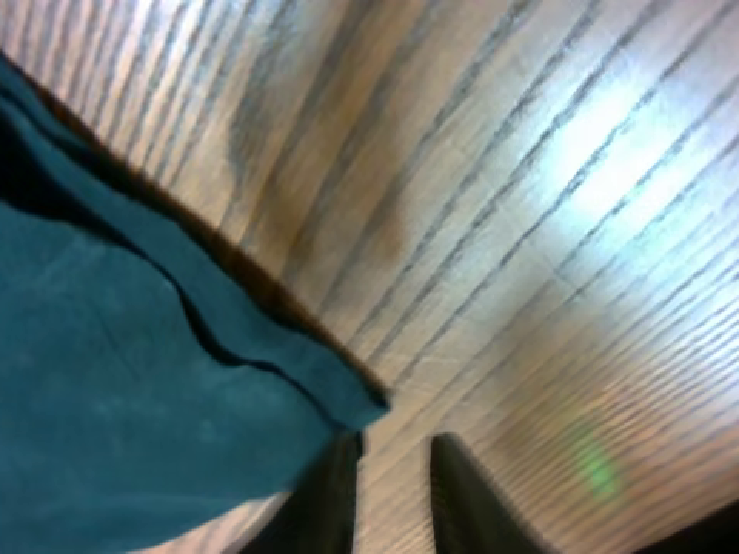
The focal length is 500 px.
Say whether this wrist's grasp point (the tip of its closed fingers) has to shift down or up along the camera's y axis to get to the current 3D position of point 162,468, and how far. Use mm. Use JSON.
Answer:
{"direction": "down", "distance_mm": 25}

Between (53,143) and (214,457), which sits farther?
(214,457)

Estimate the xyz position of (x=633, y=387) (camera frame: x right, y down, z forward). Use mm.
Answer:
(74, 31, 136)

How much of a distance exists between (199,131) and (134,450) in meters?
0.104

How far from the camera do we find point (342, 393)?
0.458 feet

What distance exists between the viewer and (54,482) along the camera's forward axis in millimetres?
165

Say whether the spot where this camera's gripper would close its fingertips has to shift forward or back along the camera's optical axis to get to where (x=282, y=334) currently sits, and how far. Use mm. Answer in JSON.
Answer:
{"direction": "forward", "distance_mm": 32}

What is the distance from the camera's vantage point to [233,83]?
9.1 cm

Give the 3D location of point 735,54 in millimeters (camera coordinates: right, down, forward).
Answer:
(64, -39, 84)

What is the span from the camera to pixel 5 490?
6.65 inches

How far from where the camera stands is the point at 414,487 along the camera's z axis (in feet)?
0.551

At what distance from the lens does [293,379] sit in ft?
0.450

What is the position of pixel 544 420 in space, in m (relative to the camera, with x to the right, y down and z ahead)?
(0.052, 0.042, 0.145)

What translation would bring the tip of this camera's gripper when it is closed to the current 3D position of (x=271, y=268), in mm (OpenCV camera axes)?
(-26, -36, 20)

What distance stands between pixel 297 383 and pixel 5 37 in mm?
97

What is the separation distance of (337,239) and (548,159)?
0.047 m

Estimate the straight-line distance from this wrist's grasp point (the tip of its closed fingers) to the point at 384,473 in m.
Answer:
0.074

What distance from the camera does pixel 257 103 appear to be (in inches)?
3.66

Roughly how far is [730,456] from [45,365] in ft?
0.675

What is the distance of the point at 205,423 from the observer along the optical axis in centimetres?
14.7

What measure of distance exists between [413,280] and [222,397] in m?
0.066

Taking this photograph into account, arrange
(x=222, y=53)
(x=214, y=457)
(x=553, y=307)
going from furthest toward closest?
1. (x=214, y=457)
2. (x=553, y=307)
3. (x=222, y=53)

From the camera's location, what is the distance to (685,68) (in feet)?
0.282

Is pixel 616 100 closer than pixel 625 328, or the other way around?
pixel 616 100

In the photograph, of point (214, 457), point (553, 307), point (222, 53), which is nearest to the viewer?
point (222, 53)

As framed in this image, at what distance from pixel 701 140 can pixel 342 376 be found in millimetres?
98
